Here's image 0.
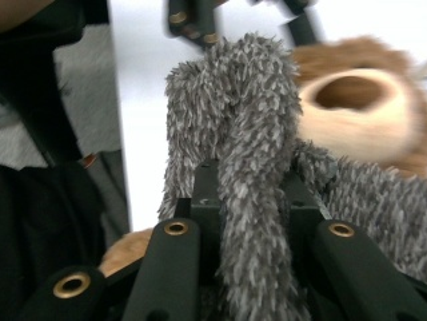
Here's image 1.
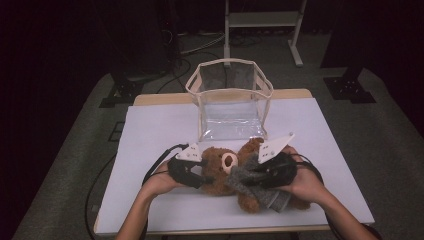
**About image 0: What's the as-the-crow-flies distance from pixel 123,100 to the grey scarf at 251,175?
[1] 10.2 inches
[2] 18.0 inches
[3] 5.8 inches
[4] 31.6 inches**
[1]

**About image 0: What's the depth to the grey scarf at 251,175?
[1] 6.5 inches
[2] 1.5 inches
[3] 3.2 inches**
[3]

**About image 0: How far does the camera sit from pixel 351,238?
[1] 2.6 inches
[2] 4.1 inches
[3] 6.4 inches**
[1]

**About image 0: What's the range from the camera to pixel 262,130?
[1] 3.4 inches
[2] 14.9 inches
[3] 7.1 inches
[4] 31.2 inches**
[1]

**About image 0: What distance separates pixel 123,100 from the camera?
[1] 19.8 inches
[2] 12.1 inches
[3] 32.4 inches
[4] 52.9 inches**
[2]

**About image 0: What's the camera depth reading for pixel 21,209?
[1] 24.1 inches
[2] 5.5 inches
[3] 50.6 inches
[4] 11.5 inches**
[4]

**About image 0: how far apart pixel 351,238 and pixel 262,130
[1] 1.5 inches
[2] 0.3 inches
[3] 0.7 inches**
[1]

